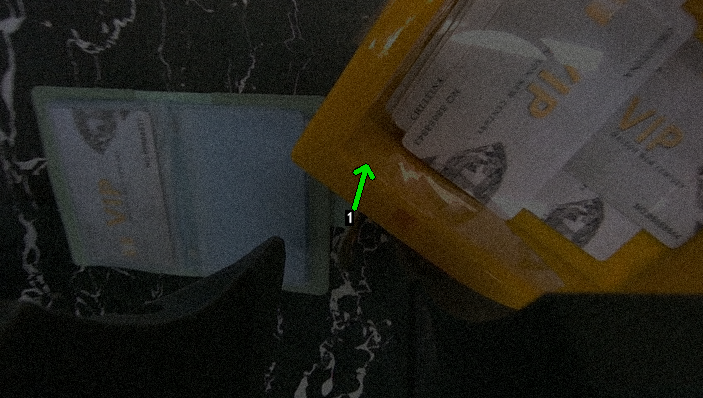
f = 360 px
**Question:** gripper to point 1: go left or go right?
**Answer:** right

